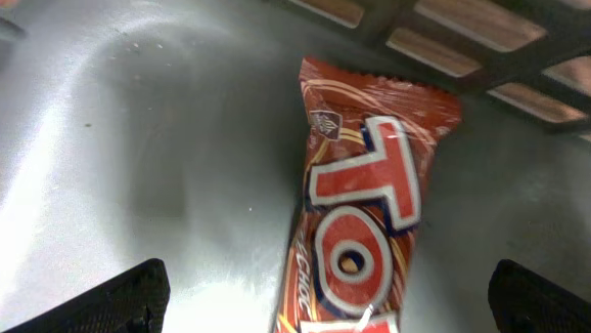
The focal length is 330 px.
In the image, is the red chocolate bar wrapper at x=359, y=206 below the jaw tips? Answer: No.
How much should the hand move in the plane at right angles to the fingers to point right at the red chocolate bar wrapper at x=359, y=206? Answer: 0.4 inches right and 0.6 inches up, then it's aligned.
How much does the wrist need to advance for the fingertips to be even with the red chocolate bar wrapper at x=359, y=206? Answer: About 0.5 inches along the axis.
